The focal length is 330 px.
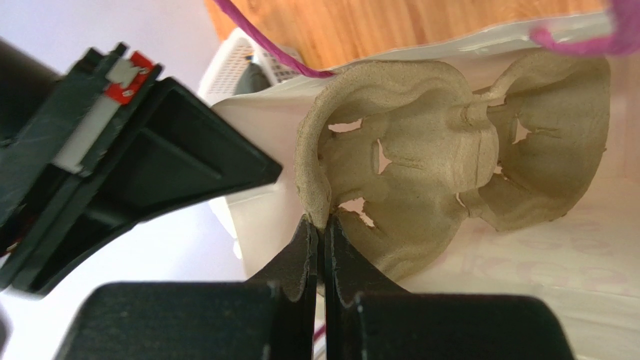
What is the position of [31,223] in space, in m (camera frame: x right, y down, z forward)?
(-0.106, 0.015, 0.116)

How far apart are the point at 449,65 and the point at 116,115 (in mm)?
129

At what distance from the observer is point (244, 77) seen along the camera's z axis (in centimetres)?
44.0

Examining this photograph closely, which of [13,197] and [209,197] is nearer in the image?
[13,197]

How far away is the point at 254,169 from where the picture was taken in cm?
17.7

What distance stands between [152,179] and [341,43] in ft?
1.291

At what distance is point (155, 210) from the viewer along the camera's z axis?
0.147 metres

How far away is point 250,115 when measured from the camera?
174 mm

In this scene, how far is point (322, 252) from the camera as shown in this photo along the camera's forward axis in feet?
0.353

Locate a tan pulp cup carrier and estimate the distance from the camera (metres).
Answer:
[405,165], 0.160 metres

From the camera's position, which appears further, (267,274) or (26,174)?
(26,174)

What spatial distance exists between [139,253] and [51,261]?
508mm

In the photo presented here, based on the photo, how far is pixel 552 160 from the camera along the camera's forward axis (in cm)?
18.7

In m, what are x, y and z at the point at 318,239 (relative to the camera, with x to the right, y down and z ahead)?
(-0.002, 0.020, 0.115)

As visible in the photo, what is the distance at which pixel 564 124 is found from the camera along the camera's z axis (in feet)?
0.582

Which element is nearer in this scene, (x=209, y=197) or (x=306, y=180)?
(x=306, y=180)

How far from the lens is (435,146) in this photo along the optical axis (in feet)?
0.494

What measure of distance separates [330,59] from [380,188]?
385mm
